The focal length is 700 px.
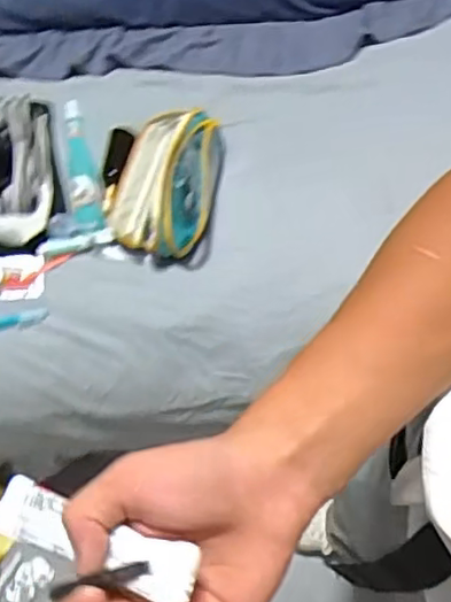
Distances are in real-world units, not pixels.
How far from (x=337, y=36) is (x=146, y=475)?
1.011 m

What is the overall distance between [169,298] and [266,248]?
0.549 feet

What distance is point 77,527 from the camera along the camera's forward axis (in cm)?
34.2

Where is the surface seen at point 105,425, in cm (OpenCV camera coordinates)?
(-17.9, 18.4, 105.8)

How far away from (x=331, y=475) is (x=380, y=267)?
116 millimetres

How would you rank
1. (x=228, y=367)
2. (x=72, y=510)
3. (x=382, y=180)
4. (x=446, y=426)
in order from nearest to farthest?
(x=72, y=510) → (x=446, y=426) → (x=228, y=367) → (x=382, y=180)

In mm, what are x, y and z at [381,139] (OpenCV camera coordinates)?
(254, -262, 1133)

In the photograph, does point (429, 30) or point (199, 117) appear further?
point (429, 30)

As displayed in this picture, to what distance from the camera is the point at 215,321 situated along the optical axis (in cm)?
100.2

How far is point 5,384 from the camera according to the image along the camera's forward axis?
0.991 meters

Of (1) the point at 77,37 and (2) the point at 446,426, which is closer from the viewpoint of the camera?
(2) the point at 446,426

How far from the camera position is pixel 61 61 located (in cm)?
114.5

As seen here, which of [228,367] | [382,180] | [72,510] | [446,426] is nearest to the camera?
[72,510]

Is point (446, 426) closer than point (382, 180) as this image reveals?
Yes

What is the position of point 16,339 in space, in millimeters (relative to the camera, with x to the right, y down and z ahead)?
(-292, 53, 984)

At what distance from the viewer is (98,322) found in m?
0.995

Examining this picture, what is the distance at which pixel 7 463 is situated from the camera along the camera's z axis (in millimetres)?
1257

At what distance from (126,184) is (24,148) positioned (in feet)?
0.527

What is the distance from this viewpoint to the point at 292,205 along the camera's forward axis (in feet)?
3.564

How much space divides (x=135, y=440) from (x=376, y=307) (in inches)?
31.94

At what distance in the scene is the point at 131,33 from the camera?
1158mm

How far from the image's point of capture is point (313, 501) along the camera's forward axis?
0.360 m

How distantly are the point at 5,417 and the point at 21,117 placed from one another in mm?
442
